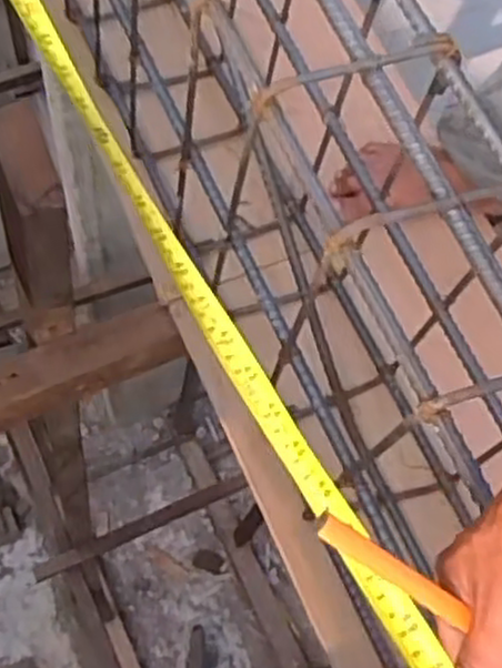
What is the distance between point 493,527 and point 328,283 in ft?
1.720

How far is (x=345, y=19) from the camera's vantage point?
556 mm

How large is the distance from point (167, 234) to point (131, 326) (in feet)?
1.167

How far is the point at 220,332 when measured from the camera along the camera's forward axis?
46.2 centimetres

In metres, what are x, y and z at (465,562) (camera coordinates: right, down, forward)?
(0.093, 0.099, 0.354)

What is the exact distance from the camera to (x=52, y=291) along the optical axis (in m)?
0.696

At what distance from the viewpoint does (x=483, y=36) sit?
221.6cm

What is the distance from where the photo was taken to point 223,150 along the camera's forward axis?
3.015ft

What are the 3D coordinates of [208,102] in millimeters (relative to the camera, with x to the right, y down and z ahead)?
(-50, -267, 947)

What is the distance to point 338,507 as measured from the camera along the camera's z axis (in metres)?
0.416

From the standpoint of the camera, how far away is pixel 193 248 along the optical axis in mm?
842

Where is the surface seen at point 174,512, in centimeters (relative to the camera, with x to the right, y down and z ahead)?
(-17.5, 40.8, 183.9)

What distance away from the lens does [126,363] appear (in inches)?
32.38

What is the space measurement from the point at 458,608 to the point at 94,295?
1.768 metres

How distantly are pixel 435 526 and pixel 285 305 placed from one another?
0.387m

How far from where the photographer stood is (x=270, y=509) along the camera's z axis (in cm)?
80.5
